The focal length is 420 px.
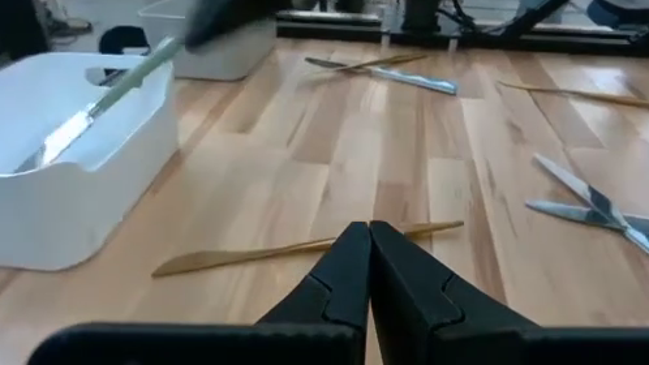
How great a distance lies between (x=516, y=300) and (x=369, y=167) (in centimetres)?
17.0

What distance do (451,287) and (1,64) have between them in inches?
151.18

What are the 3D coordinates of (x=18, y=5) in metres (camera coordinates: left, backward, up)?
(2.127, -2.912, 1.230)

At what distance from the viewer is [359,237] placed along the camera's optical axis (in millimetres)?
93

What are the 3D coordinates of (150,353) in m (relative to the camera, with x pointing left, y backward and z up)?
(0.014, -0.035, -0.014)

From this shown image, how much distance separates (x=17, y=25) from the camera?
2965 millimetres

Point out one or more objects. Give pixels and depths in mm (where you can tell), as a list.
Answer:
- bronze knife (305,247): 298 mm
- white bin (38,164)

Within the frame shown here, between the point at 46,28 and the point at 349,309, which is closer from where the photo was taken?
the point at 349,309

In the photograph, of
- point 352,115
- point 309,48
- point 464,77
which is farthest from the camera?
point 309,48

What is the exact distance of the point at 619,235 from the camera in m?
0.307

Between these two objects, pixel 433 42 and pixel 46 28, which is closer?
pixel 433 42

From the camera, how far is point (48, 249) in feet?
0.879

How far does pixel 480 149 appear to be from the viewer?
1.343 feet

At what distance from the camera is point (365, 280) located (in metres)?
0.073

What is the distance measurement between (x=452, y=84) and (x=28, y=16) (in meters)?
3.481

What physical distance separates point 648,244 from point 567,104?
9.82 inches

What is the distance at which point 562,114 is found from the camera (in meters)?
0.471

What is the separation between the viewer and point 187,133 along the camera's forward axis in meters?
0.436
